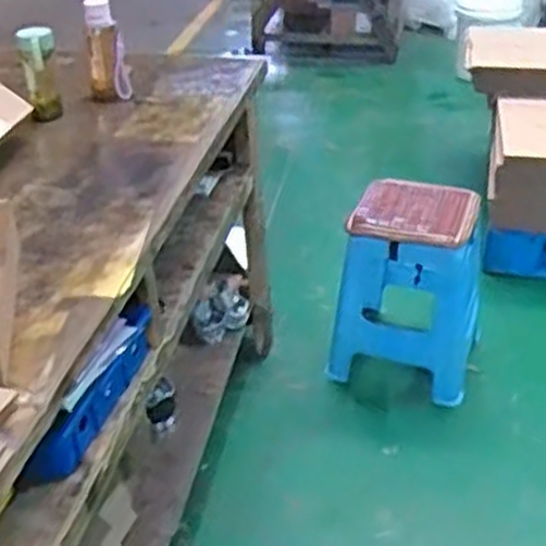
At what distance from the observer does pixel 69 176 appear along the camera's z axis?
57.03 inches

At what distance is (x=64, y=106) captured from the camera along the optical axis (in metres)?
1.707

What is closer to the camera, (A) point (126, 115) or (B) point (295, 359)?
(A) point (126, 115)

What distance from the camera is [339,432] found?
1998mm

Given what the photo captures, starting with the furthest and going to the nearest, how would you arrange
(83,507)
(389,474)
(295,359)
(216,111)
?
(295,359) → (389,474) → (216,111) → (83,507)

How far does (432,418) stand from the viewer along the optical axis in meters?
2.031

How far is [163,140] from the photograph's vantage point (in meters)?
1.560

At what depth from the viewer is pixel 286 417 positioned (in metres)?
2.036

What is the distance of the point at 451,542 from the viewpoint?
5.697ft

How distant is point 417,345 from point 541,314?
0.404m

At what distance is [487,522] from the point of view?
1.781m

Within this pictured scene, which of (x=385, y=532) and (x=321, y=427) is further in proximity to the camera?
(x=321, y=427)

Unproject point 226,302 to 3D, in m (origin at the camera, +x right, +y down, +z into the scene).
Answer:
(-0.110, 0.071, 1.976)

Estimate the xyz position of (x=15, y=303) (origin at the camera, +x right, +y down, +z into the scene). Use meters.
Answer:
(-0.344, 0.042, 1.101)

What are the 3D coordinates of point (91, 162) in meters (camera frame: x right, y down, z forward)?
(-0.330, -0.201, 1.501)

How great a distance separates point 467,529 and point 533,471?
0.239 meters

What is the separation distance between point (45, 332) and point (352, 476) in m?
1.000

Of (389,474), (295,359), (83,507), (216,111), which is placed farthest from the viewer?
(295,359)

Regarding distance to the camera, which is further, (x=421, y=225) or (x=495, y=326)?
(x=495, y=326)

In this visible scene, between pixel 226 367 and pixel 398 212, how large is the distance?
21.84 inches

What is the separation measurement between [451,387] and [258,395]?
0.477m

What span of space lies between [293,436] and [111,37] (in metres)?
1.000

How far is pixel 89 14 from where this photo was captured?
1.636 meters
